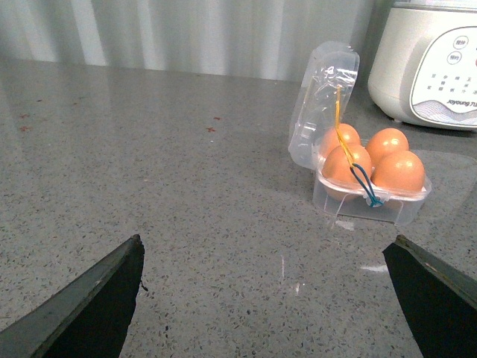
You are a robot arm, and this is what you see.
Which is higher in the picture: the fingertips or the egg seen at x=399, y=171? the egg seen at x=399, y=171
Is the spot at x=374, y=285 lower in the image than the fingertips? yes
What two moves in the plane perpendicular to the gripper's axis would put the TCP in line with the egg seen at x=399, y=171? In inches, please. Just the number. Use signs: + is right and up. (5.0, -1.9)
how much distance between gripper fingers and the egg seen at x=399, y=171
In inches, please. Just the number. 7.8
